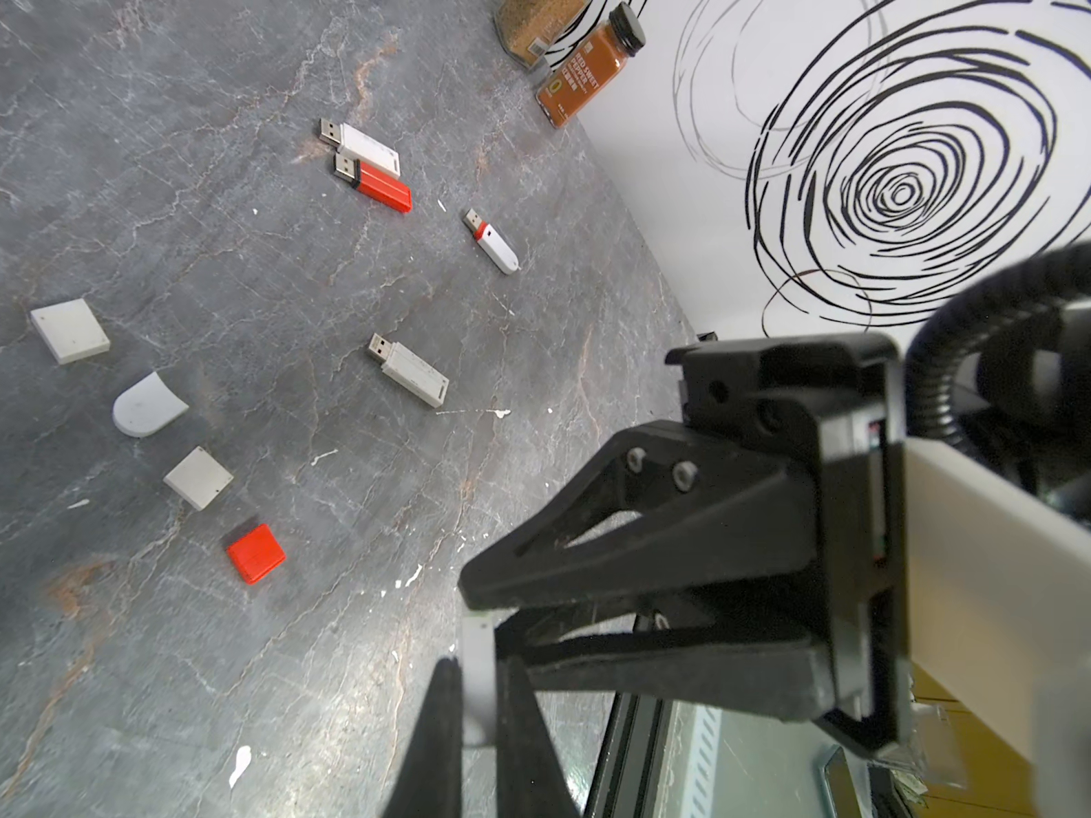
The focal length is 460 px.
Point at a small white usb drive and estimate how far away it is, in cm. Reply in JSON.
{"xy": [483, 230], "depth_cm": 35.4}
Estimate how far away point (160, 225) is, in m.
0.20
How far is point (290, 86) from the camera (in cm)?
27.6
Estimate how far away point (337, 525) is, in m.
0.22
